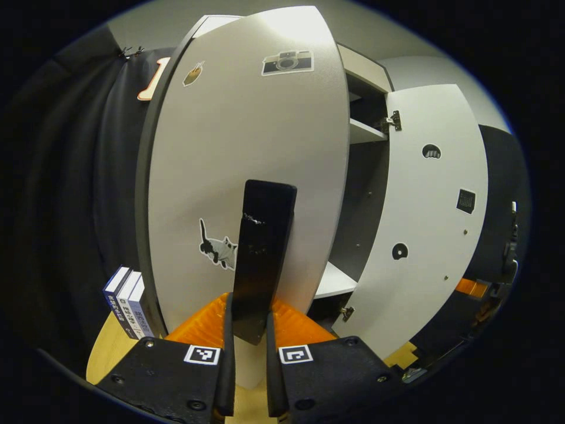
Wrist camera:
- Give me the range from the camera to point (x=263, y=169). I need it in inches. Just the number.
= 4.6
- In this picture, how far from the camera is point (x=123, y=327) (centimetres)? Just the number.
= 15.1
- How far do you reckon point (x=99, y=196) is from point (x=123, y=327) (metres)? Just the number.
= 0.551
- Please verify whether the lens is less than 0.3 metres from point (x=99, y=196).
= no
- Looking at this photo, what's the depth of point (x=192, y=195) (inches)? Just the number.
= 4.9
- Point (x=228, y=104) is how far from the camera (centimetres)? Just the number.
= 11.0
